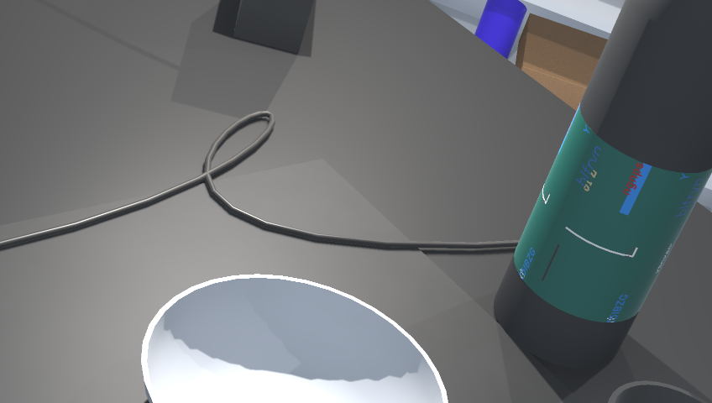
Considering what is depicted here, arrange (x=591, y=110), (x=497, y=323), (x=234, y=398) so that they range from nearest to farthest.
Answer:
(x=234, y=398), (x=591, y=110), (x=497, y=323)

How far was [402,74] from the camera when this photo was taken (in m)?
1.086

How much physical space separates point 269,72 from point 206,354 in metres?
0.365

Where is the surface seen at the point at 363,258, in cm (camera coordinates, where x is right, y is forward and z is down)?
(0.5, 85.0, 3.8)

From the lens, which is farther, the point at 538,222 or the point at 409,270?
the point at 409,270

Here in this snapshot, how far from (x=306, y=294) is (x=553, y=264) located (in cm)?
15.7

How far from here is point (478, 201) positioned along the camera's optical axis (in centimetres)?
95.3

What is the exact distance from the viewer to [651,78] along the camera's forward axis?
2.326 feet

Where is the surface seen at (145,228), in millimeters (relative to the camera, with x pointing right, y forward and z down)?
(-133, 810, 17)

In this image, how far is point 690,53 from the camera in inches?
27.28

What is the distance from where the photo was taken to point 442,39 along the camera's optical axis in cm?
116.4

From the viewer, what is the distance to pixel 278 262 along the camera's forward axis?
0.820 metres

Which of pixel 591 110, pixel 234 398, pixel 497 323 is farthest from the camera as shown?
pixel 497 323

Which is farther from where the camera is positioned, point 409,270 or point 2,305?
point 409,270

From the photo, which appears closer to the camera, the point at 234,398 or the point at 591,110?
the point at 234,398

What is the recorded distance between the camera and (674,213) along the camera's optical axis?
75.5 centimetres

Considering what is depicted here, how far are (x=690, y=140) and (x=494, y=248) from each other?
0.218 metres

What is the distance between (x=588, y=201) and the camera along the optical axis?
2.482 ft

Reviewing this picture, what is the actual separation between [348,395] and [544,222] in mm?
167

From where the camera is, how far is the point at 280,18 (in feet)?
3.421

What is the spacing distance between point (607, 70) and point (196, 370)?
28.8 cm

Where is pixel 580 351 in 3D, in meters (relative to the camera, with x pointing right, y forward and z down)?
(0.142, 0.808, 0.095)

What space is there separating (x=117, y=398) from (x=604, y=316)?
30.4cm
